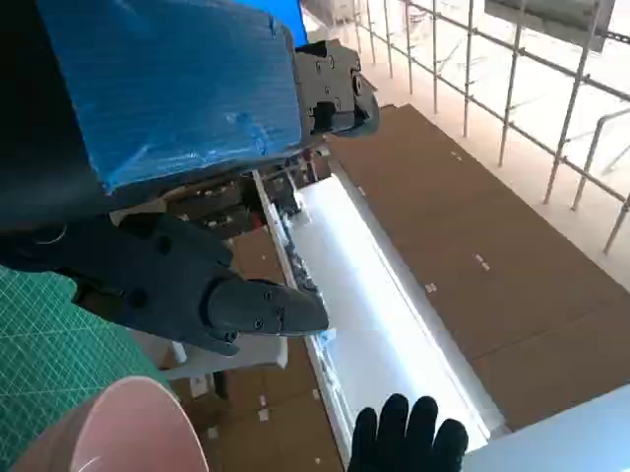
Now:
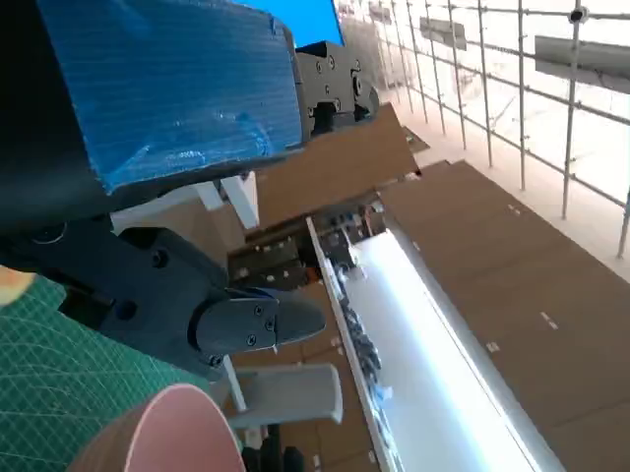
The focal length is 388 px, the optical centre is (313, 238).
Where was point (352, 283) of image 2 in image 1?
[297, 228]
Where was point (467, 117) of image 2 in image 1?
[414, 60]
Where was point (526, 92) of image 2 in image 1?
[473, 35]
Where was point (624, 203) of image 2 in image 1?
[555, 151]
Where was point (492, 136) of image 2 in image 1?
[438, 80]
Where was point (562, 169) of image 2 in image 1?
[502, 117]
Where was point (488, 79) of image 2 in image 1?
[438, 19]
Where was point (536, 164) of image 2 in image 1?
[479, 111]
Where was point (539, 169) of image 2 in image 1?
[481, 116]
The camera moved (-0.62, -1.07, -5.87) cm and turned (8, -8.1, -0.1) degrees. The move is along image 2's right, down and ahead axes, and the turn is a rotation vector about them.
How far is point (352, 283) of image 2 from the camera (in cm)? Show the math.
In image 1: (297, 228)
Lens distortion: small
Without the rotation = (297, 228) rotated by (-8, 8.1, 0.1) degrees = (352, 283)
Disparity in x = 352 - 352 = 0 px, too small to triangulate
Estimated depth ≈ 328.0 cm
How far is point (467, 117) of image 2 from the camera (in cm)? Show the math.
In image 1: (414, 60)
Lens distortion: small
Without the rotation = (414, 60) rotated by (-8, 8.1, 0.1) degrees = (468, 116)
Disparity in x = 468 - 467 = 1 px, too small to triangulate
Estimated depth ≈ 406.5 cm
